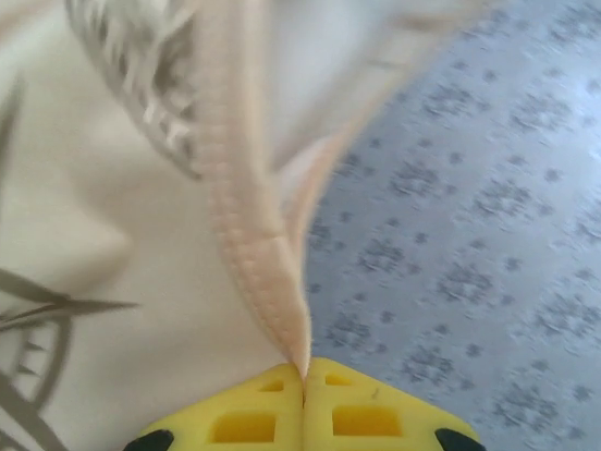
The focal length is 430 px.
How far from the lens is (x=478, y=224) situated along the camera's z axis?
1.325 ft

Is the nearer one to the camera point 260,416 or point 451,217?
point 260,416

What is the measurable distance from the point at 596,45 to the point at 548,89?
0.170 ft

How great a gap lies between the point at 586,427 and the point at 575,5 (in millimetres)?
371

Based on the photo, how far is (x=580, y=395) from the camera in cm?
34.8

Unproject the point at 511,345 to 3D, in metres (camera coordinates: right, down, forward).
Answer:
(0.188, 0.107, 0.378)

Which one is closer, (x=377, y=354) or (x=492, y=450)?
(x=492, y=450)

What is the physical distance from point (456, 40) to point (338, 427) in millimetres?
457

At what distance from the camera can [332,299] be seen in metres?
0.466

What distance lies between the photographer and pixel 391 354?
42.7 centimetres

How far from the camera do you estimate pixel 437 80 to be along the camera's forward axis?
1.449ft

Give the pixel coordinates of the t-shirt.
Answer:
(112, 211)

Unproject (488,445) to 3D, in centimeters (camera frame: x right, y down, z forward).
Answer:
(16.7, 19.5, 37.6)

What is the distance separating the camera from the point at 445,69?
1.440ft

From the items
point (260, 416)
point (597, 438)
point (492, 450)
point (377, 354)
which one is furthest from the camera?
point (377, 354)

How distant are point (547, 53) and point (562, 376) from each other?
0.291m

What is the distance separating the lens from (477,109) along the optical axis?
1.374 ft

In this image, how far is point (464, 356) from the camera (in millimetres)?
394
